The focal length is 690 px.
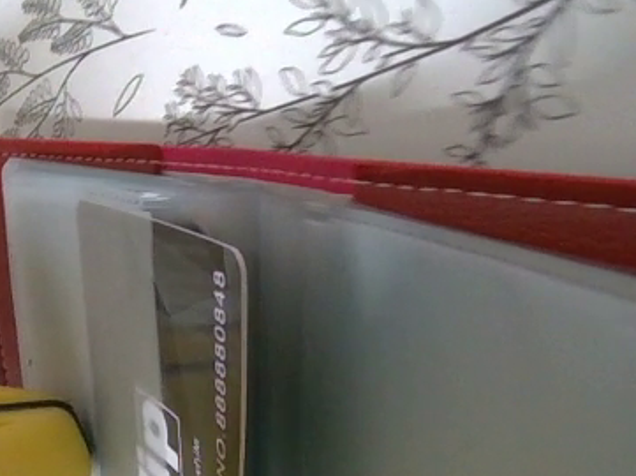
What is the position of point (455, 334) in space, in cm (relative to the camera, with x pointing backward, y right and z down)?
(-7.7, 1.5, 1.1)

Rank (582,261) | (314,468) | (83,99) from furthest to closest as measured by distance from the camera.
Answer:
(83,99) > (314,468) > (582,261)

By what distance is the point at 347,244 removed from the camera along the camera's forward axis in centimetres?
8.6

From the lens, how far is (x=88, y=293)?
11.5 centimetres

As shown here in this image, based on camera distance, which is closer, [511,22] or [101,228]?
[511,22]

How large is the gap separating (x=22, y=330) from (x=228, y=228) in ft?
0.23

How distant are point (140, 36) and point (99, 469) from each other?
3.15 inches

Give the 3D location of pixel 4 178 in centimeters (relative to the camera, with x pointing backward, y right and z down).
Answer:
(-13.6, -6.5, -1.2)

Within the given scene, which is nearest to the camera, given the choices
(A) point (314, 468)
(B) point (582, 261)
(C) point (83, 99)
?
(B) point (582, 261)

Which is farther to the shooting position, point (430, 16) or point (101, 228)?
point (101, 228)

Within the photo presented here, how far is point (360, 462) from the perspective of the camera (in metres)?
0.09

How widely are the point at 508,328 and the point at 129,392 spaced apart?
0.06 m

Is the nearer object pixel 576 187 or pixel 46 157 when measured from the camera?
pixel 576 187

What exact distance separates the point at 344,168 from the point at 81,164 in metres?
0.06

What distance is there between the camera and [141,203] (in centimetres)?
10.3

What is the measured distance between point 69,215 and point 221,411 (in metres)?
0.05

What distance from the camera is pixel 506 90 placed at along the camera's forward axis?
8.3cm

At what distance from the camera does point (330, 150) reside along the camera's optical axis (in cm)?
9.9

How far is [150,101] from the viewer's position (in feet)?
0.40

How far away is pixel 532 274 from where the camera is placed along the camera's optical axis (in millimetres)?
72

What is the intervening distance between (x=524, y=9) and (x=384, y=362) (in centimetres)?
4.2

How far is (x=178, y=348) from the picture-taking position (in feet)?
0.31

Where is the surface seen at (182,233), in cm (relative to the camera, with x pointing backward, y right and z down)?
(-9.1, -1.8, -0.1)
